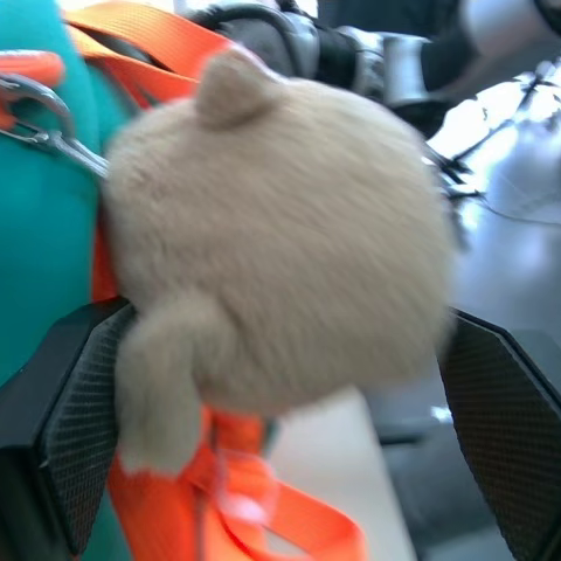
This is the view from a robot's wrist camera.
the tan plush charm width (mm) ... 66
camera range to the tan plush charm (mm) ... 85
